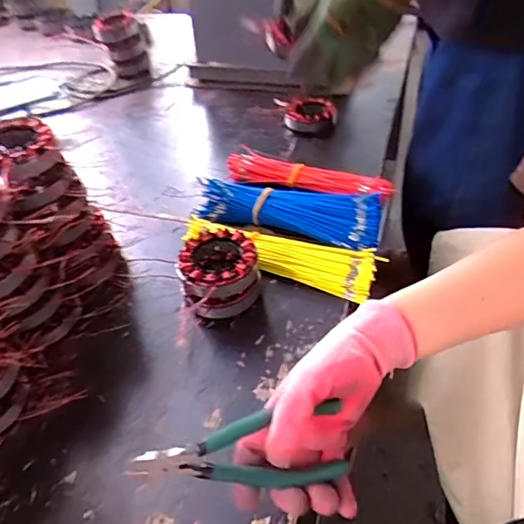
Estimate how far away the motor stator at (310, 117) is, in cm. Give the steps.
Edges: (283, 117), (337, 117)
Actual size: about 9.5 cm
Size in pixels = 337 - 283 = 54 px
Focal length: about 480 px
Distance = focal length * actual size / size in pixels = 480 * 9.5 / 54 = 84.4 cm
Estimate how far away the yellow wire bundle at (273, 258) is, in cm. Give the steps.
Edges: (190, 217), (373, 280)
Actual size: about 23.7 cm
Size in pixels = sqrt((373 - 190)^2 + (280 - 217)^2) = 194 px
Distance = focal length * actual size / size in pixels = 480 * 23.7 / 194 = 58.6 cm
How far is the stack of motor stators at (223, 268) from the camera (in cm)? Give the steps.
Edges: (219, 229), (219, 319)
Actual size: about 10.2 cm
Size in pixels = 319 - 229 = 90 px
Distance = focal length * actual size / size in pixels = 480 * 10.2 / 90 = 54.4 cm
